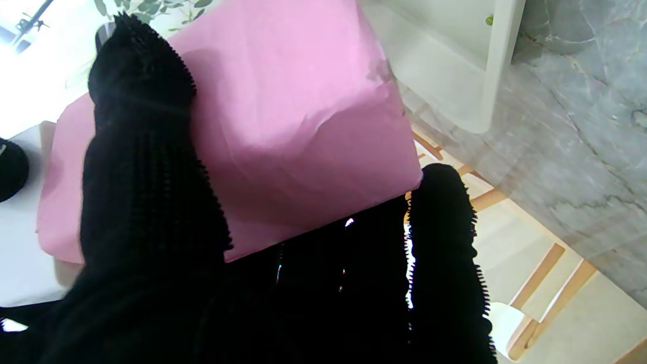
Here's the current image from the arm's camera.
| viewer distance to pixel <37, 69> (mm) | 936 |
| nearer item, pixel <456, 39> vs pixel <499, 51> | pixel <499, 51> |
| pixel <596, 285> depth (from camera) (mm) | 359 |
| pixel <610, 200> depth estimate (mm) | 261 |
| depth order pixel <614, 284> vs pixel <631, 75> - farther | pixel <614, 284> |
